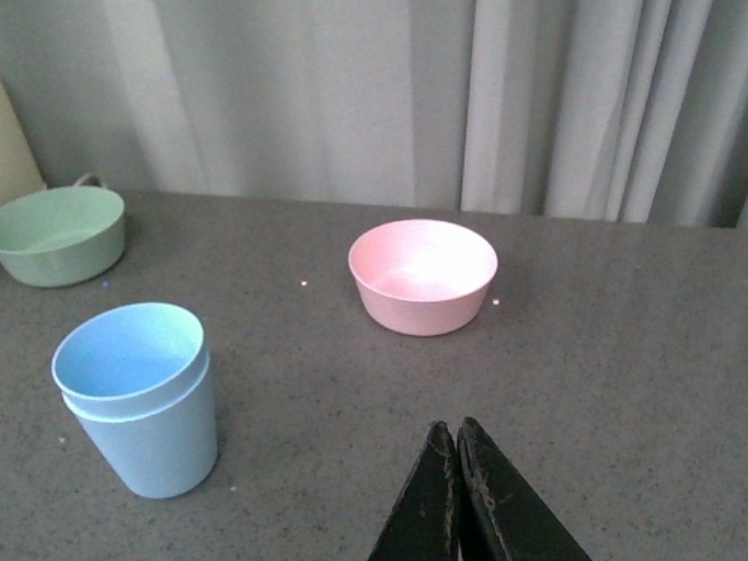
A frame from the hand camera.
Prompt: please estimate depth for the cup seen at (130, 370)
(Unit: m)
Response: ~0.363 m

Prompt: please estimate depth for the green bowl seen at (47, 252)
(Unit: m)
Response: ~0.502 m

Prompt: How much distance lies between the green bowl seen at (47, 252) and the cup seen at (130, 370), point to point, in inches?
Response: ~8.3 in

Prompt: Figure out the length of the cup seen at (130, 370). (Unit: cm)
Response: ~11.4 cm

